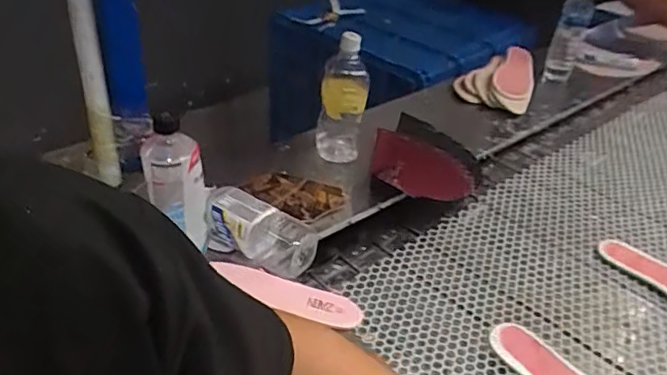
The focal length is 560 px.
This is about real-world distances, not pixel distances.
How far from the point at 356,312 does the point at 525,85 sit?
0.688m

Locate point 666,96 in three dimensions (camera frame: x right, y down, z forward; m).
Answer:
(0.775, -0.211, 1.313)

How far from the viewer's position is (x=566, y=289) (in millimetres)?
822

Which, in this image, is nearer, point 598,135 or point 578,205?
point 578,205

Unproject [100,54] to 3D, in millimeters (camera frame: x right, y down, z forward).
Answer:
(-257, -147, 621)

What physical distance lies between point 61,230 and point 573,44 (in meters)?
1.219

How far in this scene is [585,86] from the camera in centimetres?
128.7

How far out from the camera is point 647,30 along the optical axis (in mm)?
1365

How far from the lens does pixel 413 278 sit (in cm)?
88.0

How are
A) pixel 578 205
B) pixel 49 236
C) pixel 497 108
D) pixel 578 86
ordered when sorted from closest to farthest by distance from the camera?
pixel 49 236
pixel 578 205
pixel 497 108
pixel 578 86

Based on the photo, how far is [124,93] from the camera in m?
0.648

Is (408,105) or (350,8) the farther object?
(350,8)

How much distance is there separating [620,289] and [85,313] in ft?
2.624

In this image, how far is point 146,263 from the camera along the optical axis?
0.235m

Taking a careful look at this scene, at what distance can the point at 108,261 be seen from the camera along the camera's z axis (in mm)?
219

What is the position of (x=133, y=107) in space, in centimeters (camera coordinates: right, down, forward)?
(-23.1, -9.2, 65.3)

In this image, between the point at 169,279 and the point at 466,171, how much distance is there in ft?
2.592

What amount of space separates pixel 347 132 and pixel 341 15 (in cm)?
55.0

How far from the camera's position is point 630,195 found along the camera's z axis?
102.1cm

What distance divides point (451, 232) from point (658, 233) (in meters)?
0.340

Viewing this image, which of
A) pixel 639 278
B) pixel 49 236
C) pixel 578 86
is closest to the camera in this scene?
pixel 49 236

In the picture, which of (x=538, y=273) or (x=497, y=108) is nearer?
(x=538, y=273)

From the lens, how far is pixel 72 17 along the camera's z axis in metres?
0.598
